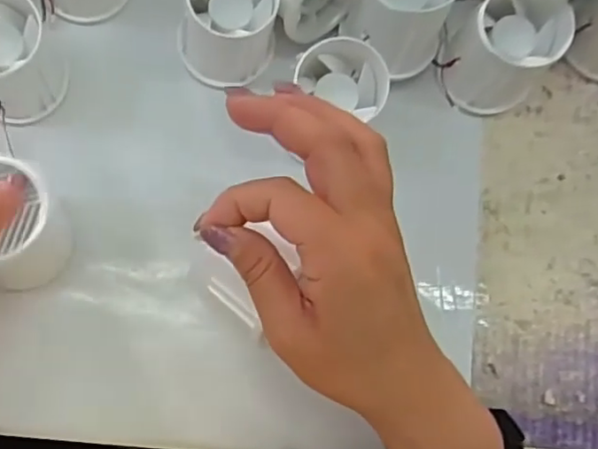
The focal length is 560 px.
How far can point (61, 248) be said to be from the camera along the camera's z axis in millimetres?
311

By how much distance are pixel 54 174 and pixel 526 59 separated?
0.272 m

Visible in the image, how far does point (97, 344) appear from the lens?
30.5 centimetres

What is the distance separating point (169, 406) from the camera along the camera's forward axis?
30.4cm

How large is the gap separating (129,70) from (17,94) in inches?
2.70

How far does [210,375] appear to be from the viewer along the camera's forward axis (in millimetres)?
313

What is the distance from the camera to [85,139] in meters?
0.331

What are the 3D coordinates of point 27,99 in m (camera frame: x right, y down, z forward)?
(-0.156, -0.071, 0.315)

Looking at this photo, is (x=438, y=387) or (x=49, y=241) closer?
(x=438, y=387)

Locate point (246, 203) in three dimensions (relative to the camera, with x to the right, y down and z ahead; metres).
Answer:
(-0.023, -0.008, 0.235)

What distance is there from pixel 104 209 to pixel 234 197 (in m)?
0.123

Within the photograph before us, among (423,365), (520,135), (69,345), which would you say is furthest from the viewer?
(520,135)

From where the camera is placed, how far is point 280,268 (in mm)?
239

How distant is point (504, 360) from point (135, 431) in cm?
22.2

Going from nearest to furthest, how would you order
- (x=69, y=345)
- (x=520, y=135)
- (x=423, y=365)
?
(x=423, y=365)
(x=69, y=345)
(x=520, y=135)

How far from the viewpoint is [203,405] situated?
1.013ft

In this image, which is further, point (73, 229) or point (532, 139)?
point (532, 139)

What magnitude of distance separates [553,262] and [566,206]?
3.6 centimetres

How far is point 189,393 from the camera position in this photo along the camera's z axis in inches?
12.13

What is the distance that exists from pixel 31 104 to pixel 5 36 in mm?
37

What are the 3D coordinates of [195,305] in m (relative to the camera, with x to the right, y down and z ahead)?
(-0.061, 0.047, 0.319)

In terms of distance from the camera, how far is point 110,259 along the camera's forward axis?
0.318 m

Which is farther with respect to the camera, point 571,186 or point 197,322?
point 571,186
